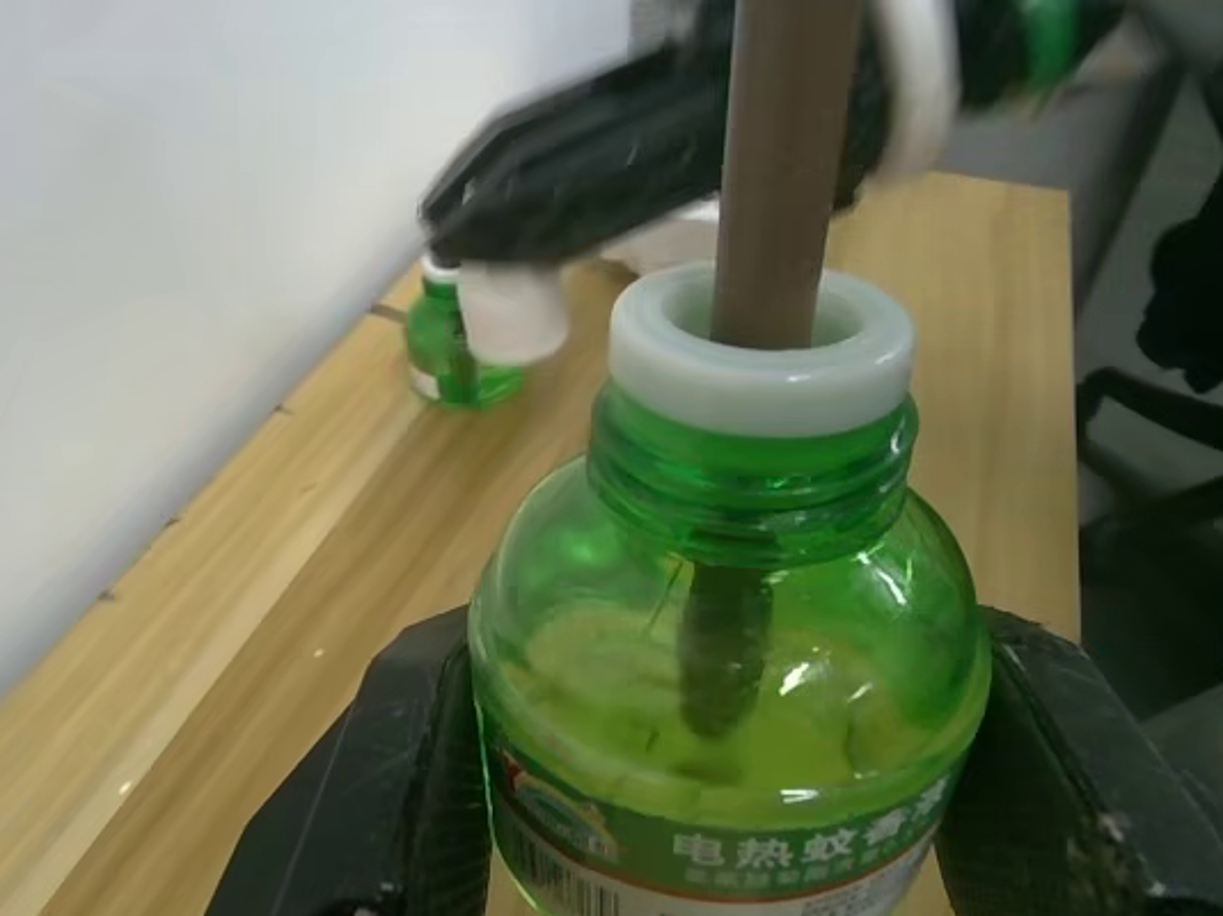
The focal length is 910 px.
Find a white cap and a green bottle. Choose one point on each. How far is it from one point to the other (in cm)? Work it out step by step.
White cap: at (843, 383), depth ≈ 5.9 cm
Green bottle: at (727, 857), depth ≈ 6.7 cm
Difference across the image ≈ 3.4 cm
Depth difference = 6.7 - 5.9 = 0.8 cm
Straight-line distance = √(difference across the image² + depth difference²) = √(3.4² + 0.8²) = 3.5 cm
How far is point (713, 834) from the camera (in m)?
0.07
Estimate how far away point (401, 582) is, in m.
0.29
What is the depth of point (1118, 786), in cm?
6.2
